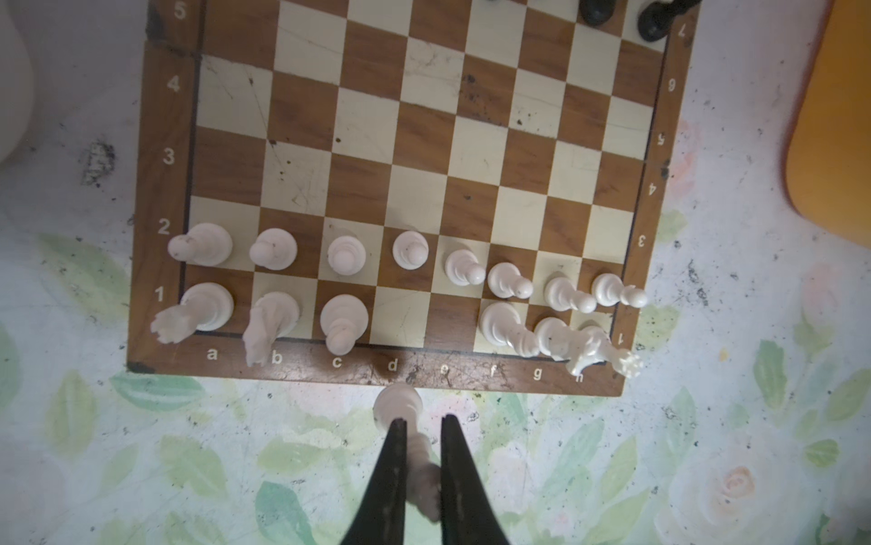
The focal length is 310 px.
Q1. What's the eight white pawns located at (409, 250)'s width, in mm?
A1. ~16 millimetres

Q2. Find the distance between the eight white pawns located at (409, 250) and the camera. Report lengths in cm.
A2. ~13.5 centimetres

